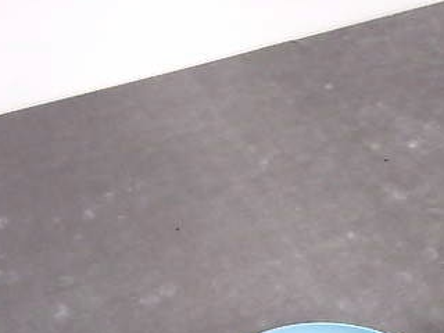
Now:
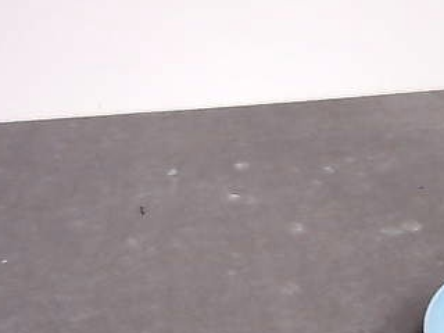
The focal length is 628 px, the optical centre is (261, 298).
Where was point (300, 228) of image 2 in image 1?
[64, 311]
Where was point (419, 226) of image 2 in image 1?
[175, 288]
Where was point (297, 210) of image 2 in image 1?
[60, 284]
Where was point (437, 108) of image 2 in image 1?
[194, 99]
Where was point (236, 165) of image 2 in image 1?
out of view
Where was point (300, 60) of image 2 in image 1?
[44, 62]
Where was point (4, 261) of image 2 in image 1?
out of view
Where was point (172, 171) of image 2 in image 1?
out of view
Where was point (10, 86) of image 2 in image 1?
out of view
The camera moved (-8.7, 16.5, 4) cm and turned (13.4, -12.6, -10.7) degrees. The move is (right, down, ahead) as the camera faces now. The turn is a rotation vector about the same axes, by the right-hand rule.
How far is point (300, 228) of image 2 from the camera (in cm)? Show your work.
Match in image 1: (64, 311)
Lens distortion: small
With the camera's turn undone = (64, 311) rotated by (-13.4, 12.6, 10.7) degrees = (192, 433)
Parallax in y = 433 - 228 = 205 px
Pixels from centre = 433 - 298 = 135 px
Depth = (focal length × move down - pixels from centre × move ahead) / parallax = (628 × 16.5 - 135 × 4) / 205 = (10362 - 540) / 205 = 9822 / 205 = 47.9 cm
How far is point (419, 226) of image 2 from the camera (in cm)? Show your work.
Match in image 1: (175, 288)
Lens distortion: small
With the camera's turn undone = (175, 288) rotated by (-13.4, 12.6, 10.7) degrees = (303, 433)
Parallax in y = 433 - 226 = 207 px
Pixels from centre = 433 - 298 = 135 px
Depth = (focal length × move down - pixels from centre × move ahead) / parallax = (628 × 16.5 - 135 × 4) / 207 = (10362 - 540) / 207 = 9822 / 207 = 47.4 cm
